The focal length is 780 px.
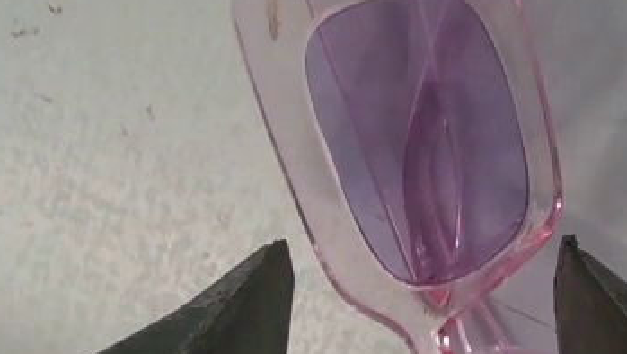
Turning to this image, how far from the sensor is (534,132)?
0.144 m

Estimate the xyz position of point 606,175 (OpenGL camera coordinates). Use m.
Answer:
(0.058, 0.000, -0.146)

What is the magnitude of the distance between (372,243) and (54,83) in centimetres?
7.4

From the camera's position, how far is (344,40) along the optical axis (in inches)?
5.56

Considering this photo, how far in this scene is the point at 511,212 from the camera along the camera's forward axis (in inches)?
5.82

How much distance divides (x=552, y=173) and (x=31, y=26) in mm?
108

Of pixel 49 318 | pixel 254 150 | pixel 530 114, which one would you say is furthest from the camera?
pixel 49 318

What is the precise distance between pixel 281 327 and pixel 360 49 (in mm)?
52

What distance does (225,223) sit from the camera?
0.568ft

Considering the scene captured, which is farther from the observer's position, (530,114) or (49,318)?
(49,318)

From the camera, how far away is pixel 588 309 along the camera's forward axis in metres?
0.113

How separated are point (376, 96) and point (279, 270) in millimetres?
36

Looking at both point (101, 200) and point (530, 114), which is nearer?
point (530, 114)

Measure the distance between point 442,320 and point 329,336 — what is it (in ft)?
0.105

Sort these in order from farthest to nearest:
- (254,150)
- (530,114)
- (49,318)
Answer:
(49,318) → (254,150) → (530,114)

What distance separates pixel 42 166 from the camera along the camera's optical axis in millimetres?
178

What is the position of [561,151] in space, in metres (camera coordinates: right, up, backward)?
(0.048, 0.005, -0.146)

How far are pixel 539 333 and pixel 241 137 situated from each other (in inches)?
3.00

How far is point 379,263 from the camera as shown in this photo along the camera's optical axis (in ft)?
0.505

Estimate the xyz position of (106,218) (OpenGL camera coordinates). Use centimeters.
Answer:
(-4.5, -0.9, -18.0)

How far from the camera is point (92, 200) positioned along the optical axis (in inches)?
7.04

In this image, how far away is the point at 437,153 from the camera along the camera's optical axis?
14.4 centimetres
